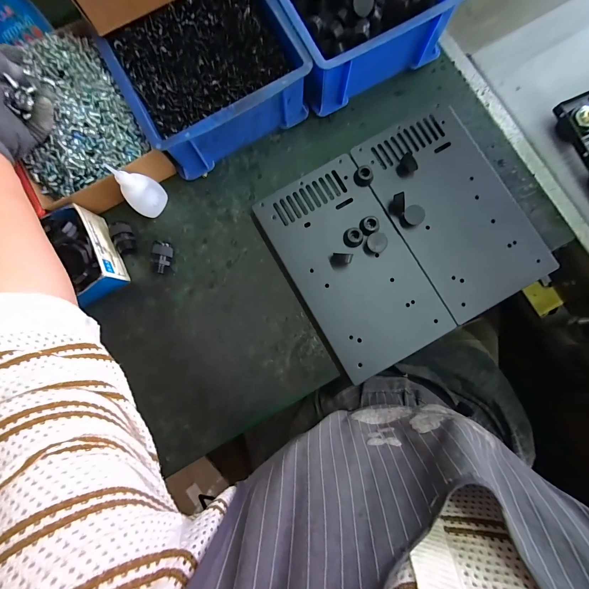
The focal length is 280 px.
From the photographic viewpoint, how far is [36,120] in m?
0.316

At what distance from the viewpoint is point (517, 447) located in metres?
0.410

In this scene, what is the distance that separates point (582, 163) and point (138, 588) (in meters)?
0.609

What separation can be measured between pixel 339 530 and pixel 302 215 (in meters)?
0.322

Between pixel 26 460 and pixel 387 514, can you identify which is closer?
pixel 26 460

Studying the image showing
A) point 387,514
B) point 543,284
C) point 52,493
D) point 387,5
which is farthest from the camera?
point 543,284

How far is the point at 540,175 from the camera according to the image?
38.1cm

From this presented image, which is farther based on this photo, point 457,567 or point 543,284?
point 543,284

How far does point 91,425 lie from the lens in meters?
0.184

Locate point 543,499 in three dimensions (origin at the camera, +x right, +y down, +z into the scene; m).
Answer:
(0.192, 0.158, 0.219)

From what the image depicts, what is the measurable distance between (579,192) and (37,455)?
2.022 ft

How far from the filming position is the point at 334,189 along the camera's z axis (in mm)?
375

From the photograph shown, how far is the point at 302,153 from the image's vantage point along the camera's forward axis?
39.5 cm

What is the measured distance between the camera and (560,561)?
0.178 m

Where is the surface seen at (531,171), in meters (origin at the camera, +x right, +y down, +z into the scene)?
(0.321, -0.167, 0.383)

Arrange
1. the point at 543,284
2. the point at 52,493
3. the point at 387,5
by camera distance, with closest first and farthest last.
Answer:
the point at 52,493
the point at 387,5
the point at 543,284

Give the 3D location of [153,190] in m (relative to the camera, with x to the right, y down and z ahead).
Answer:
(-0.182, -0.134, 0.365)

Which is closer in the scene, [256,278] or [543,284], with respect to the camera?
[256,278]

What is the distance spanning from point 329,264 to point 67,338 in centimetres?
27.5

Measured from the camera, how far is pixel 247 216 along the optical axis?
38.8cm

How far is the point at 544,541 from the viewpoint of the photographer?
187mm

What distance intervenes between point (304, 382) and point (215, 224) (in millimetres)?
244

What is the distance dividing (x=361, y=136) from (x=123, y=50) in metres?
0.308
